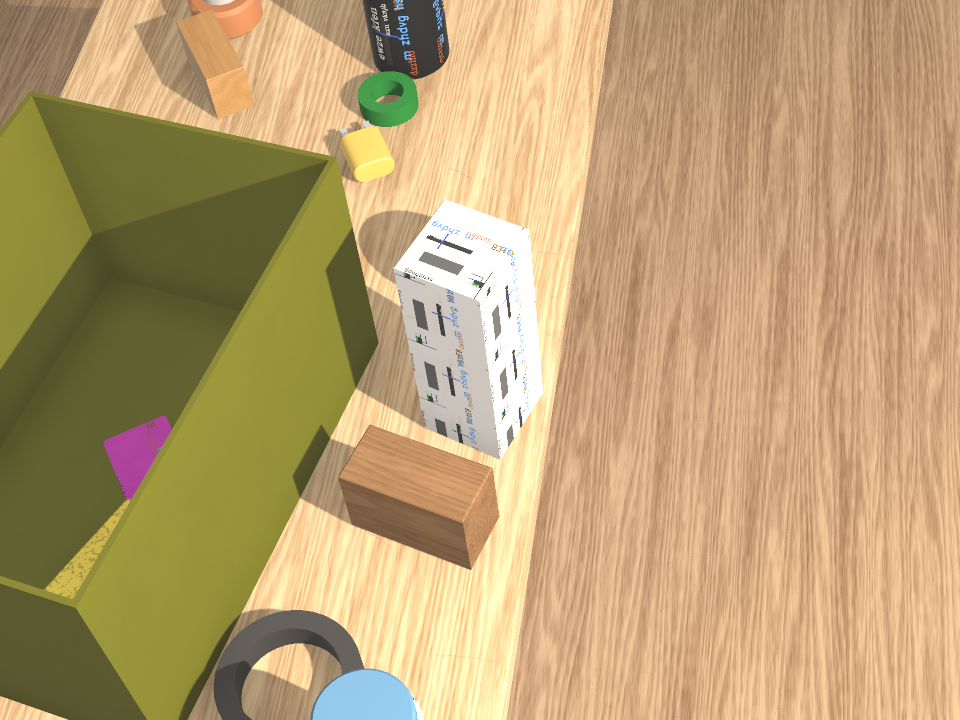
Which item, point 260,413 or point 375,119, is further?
point 375,119

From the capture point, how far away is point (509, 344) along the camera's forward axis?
109.4 cm

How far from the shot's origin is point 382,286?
1.287 metres

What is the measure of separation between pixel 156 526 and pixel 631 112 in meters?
1.596

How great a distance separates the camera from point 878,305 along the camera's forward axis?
2.116 metres

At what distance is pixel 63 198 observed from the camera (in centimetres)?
121.5

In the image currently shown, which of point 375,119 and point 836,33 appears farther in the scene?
point 836,33

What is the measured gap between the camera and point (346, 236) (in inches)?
44.38

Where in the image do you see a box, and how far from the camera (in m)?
(472, 326), 1.041 m

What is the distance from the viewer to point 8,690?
1063 millimetres

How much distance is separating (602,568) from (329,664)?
866 millimetres

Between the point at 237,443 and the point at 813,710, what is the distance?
99.0 centimetres

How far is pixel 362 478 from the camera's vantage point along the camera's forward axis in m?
1.086

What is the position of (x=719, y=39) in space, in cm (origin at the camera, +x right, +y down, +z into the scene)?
(39.8, -53.2, 247.6)

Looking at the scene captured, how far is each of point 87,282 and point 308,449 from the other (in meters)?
0.274

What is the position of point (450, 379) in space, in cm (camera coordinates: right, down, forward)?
(-2.2, 1.5, 111.3)

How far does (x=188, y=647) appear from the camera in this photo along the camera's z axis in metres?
1.032

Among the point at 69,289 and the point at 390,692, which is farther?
the point at 69,289
